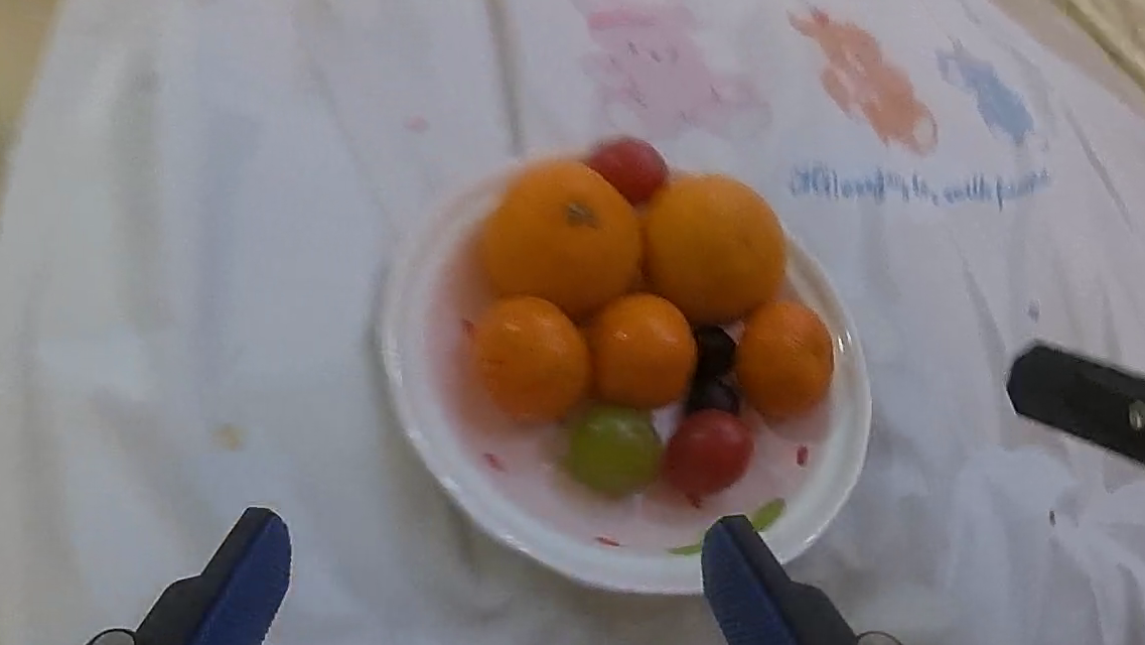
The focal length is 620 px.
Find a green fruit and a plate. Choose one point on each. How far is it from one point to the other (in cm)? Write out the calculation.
Green fruit: at (612, 452), depth ≈ 20.6 cm
Plate: at (421, 416), depth ≈ 20.3 cm
Difference across the image ≈ 6.5 cm
Depth difference = 20.6 - 20.3 = 0.3 cm
Distance = √(difference across the image² + depth difference²) = √(6.5² + 0.3²) = 6.5 cm
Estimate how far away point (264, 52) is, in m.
0.287
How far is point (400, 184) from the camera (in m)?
0.267
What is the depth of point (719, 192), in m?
0.229
